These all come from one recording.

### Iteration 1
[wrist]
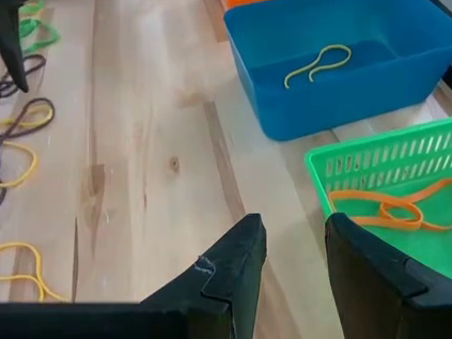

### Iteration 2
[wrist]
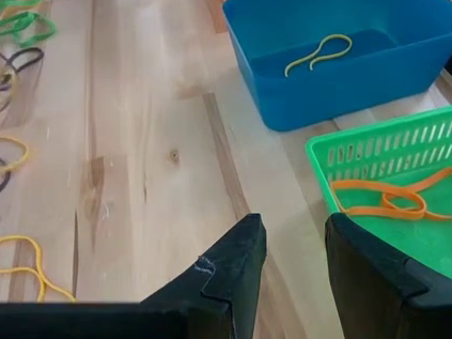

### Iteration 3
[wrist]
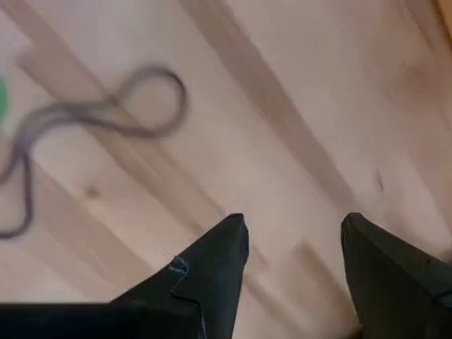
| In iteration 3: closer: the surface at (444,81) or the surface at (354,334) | The surface at (444,81) |
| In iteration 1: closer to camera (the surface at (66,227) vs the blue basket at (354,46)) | The surface at (66,227) |
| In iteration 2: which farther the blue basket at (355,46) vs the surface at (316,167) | The blue basket at (355,46) |
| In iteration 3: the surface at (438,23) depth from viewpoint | 18.8 centimeters |
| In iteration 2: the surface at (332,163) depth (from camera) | 23.6 centimeters |
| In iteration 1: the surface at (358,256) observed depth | 7.5 centimeters |
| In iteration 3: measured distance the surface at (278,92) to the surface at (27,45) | 12.9 centimeters |
